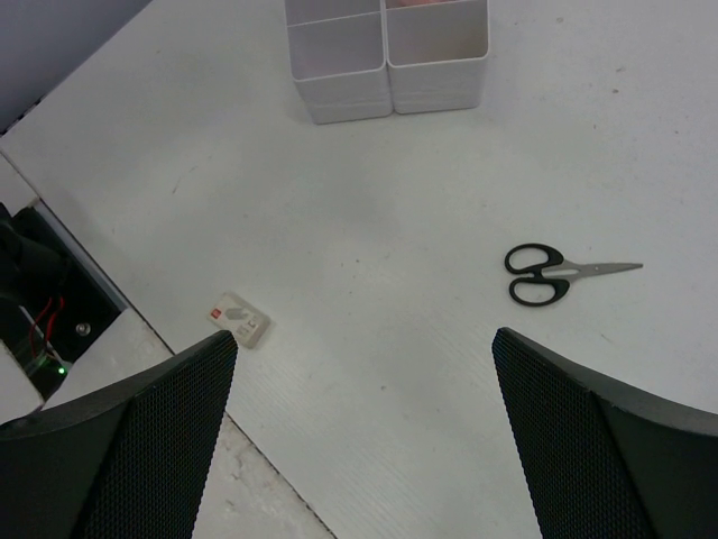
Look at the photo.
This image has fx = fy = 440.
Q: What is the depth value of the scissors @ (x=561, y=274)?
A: It's 39.3 cm away.
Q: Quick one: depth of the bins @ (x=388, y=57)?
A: Roughly 40.6 cm.
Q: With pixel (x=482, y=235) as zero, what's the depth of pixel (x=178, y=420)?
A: My estimate is -31.3 cm.
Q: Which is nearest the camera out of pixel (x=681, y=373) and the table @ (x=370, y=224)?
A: Pixel (x=681, y=373), I think.
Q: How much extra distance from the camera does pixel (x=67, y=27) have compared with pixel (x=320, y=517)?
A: Pixel (x=67, y=27) is farther by 22.6 cm.
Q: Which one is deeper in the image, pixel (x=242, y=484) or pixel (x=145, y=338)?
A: Pixel (x=145, y=338).
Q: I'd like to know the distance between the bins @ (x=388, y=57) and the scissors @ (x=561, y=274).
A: 25.3 cm
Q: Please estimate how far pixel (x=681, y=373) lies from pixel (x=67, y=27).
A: Somewhere around 81.5 cm.
